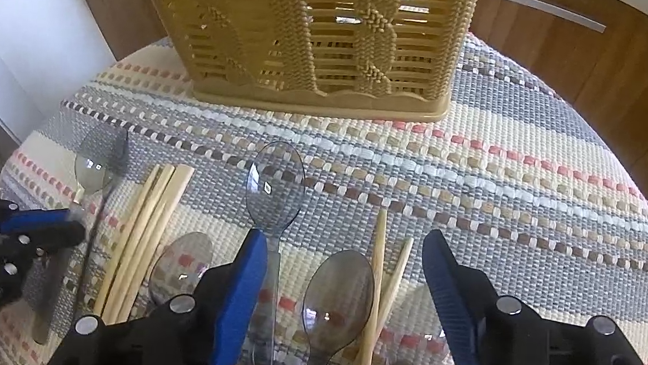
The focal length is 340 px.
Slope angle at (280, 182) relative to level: 1°
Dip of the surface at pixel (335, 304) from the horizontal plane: 1°
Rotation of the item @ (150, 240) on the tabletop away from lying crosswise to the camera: 71°
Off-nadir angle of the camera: 27°
